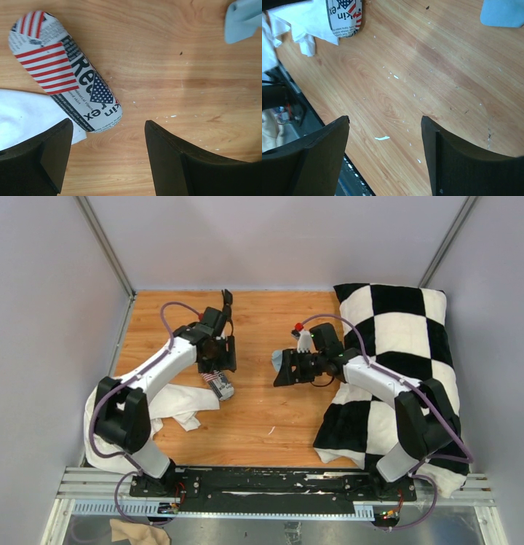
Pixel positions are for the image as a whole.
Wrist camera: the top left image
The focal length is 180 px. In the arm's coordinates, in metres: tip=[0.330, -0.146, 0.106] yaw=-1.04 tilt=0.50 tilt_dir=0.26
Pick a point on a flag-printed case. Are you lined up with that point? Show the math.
Flag-printed case: at (64, 71)
Where the gripper would land: (101, 96)
Gap right in the image ~ -0.038 m
Gap up in the image ~ 0.030 m
Image right, in the arm's axes = (cos(yaw), sin(yaw)) = (cos(-1.04), sin(-1.04)) = (0.506, -0.862)
Image up, in the arm's axes = (-sin(yaw), cos(yaw)) = (0.862, 0.506)
Move = gap right * image right + gap up * image up = -0.038 * (0.506, -0.862) + 0.030 * (0.862, 0.506) = (0.007, 0.048) m
Goal = tip + move = (0.330, -0.146) + (0.007, 0.048) = (0.337, -0.098) m
Length of the move = sqrt(0.007**2 + 0.048**2) = 0.049 m
Lined up (within 0.02 m)? 0.049 >= 0.02, so no
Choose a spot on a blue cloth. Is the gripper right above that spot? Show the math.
Blue cloth: at (248, 18)
Where the gripper would land: (101, 96)
Gap right in the image ~ 0.186 m
Gap up in the image ~ 0.087 m
Image right, in the arm's axes = (cos(yaw), sin(yaw)) = (cos(-1.04), sin(-1.04)) = (0.506, -0.862)
Image up, in the arm's axes = (-sin(yaw), cos(yaw)) = (0.862, 0.506)
Move = gap right * image right + gap up * image up = 0.186 * (0.506, -0.862) + 0.087 * (0.862, 0.506) = (0.169, -0.116) m
Goal = tip + move = (0.330, -0.146) + (0.169, -0.116) = (0.499, -0.262) m
Length of the move = sqrt(0.169**2 + (-0.116)**2) = 0.205 m
Lined up (within 0.02 m)? 0.205 >= 0.02, so no
